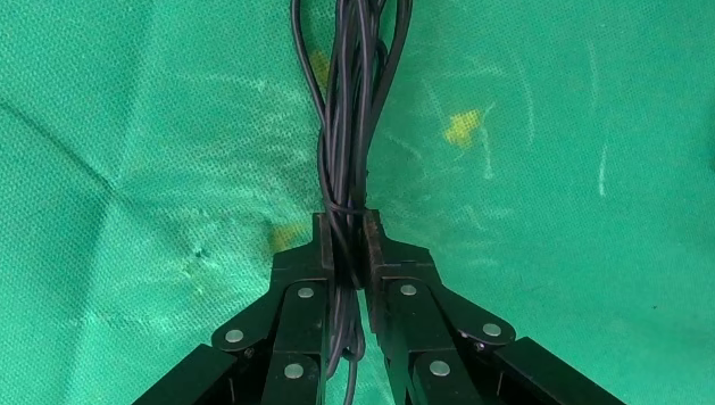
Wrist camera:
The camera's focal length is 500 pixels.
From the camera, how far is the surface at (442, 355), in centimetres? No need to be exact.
9 cm.
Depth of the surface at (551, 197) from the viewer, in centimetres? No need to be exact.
21 cm.
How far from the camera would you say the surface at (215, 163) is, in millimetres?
154 mm.
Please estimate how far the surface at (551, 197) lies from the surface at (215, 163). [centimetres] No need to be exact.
13 cm.
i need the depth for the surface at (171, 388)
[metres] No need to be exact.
0.08 m.
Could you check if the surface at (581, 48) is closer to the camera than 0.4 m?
Yes.
